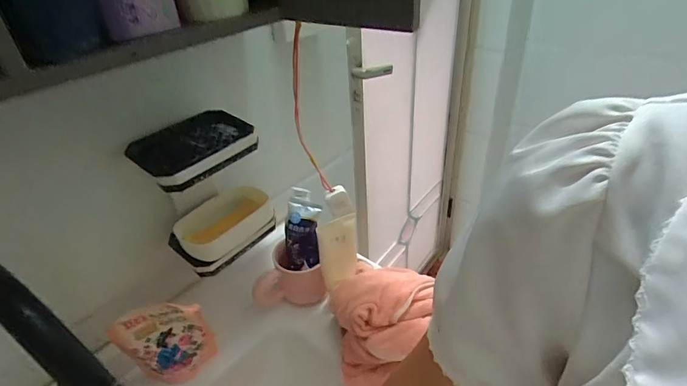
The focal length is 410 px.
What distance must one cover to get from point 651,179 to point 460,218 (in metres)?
1.410

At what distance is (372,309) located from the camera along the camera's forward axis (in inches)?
19.81

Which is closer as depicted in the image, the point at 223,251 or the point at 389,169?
the point at 223,251

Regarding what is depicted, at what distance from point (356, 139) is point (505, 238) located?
2.779ft

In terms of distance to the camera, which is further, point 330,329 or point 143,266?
point 330,329

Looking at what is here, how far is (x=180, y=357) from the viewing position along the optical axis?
1.721 feet

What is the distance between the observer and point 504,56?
117.3 cm

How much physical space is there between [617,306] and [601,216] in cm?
4.2

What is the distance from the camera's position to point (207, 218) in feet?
1.763

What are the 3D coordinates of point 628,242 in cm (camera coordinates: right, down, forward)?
(11.9, 2.1, 17.1)

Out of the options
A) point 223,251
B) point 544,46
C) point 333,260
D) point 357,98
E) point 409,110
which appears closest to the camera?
point 223,251

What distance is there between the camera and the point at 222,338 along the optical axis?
58.4cm

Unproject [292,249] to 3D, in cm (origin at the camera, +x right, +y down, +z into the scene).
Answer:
(-7.5, 8.3, 60.0)

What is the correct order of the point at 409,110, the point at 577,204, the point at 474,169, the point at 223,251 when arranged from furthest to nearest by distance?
the point at 474,169 > the point at 409,110 > the point at 223,251 > the point at 577,204

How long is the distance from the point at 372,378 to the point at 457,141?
94.4 cm

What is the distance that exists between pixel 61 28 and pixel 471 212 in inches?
55.62

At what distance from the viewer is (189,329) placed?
519mm

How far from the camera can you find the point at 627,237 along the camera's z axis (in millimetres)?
171

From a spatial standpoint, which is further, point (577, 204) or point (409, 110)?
point (409, 110)

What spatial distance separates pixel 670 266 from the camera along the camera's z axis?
15.2 cm

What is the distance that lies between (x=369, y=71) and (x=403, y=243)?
665mm

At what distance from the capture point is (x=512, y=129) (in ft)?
4.388

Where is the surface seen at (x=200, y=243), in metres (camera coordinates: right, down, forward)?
(-0.173, 0.062, 0.497)
